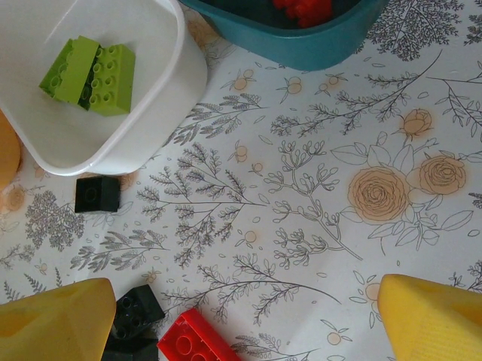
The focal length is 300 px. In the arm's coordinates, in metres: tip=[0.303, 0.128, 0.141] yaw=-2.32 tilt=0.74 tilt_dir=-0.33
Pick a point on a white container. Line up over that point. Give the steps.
White container: at (71, 141)
Where the gripper would land: (307, 266)
Error right in the picture ≈ -0.211 m
Error up in the picture ≈ 0.115 m
Picture right, in the arm's axes = (cos(yaw), sin(yaw)) = (cos(-2.32), sin(-2.32)) = (-0.681, -0.732)
Picture up, in the arm's axes = (-sin(yaw), cos(yaw)) = (0.732, -0.681)
Move = error right × picture right + error up × picture up = -0.211 × (-0.681, -0.732) + 0.115 × (0.732, -0.681) = (0.228, 0.076) m
Target = tip + move = (0.303, 0.128) + (0.228, 0.076) = (0.531, 0.204) m
Length of the move = √(0.228² + 0.076²) = 0.240 m
Already lined up (within 0.02 m)? 0.240 ≥ 0.02, so no
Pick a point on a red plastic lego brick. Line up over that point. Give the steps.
Red plastic lego brick: at (191, 340)
Where the gripper would land: (307, 266)
Error right in the picture ≈ -0.082 m
Error up in the picture ≈ -0.050 m
Picture right, in the arm's axes = (cos(yaw), sin(yaw)) = (cos(-2.32), sin(-2.32)) = (-0.681, -0.732)
Picture up, in the arm's axes = (-sin(yaw), cos(yaw)) = (0.732, -0.681)
Move = error right × picture right + error up × picture up = -0.082 × (-0.681, -0.732) + (-0.050) × (0.732, -0.681) = (0.019, 0.094) m
Target = tip + move = (0.303, 0.128) + (0.019, 0.094) = (0.322, 0.222) m
Length of the move = √(0.019² + 0.094²) = 0.096 m
Already lined up (within 0.02 m)? 0.096 ≥ 0.02, so no
